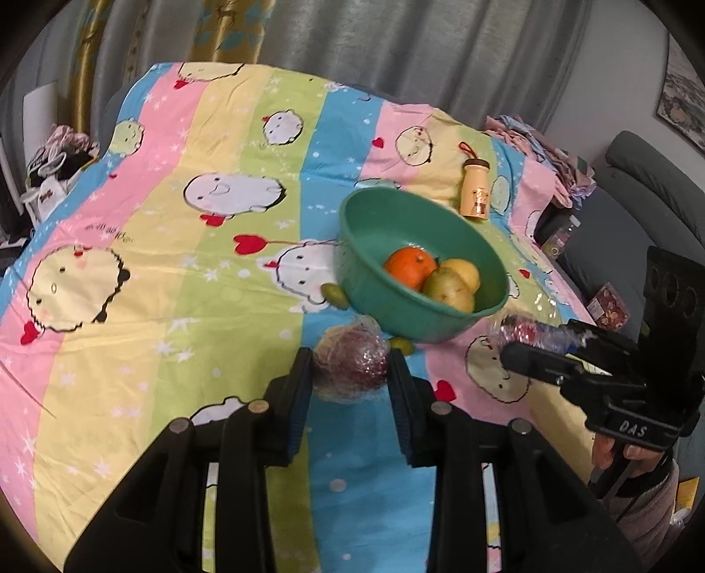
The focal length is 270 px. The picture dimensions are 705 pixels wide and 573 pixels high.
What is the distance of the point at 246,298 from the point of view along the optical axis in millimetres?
249

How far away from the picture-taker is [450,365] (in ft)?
0.85

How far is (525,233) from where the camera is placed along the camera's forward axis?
0.71 m

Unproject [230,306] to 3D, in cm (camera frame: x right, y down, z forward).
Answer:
(-11.6, 1.7, 23.5)

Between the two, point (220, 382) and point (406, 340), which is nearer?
point (220, 382)

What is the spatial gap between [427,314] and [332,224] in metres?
0.22

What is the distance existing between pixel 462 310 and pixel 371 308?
0.09 meters

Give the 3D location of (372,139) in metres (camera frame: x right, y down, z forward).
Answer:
(0.039, -0.305, 0.491)

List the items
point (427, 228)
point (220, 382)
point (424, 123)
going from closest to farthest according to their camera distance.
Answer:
point (220, 382) < point (427, 228) < point (424, 123)

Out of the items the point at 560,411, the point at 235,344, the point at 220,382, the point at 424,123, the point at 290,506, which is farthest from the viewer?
the point at 424,123

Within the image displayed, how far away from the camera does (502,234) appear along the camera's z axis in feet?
1.95

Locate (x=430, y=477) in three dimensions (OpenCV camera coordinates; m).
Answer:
(0.060, 0.147, 0.166)

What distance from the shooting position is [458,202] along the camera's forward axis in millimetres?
616

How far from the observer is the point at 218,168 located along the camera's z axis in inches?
16.91

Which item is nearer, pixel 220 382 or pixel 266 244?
pixel 220 382

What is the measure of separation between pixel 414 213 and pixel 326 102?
31.5 cm

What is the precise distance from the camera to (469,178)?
0.54 m

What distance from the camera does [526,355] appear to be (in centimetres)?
12.5

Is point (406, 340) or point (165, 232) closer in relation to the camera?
point (406, 340)

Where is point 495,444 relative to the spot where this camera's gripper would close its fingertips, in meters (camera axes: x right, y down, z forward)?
(0.043, 0.012, -0.067)

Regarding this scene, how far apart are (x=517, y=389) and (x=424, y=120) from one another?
530mm

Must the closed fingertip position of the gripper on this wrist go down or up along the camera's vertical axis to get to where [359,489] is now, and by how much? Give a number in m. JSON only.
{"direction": "down", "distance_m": 0.106}

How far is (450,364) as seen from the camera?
0.26 m

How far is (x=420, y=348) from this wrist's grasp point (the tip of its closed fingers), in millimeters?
150

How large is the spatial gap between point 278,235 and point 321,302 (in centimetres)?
12.1

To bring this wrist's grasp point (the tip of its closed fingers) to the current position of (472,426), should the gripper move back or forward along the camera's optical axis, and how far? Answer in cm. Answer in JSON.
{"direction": "back", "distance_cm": 6.3}

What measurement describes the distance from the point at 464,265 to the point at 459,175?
371 millimetres
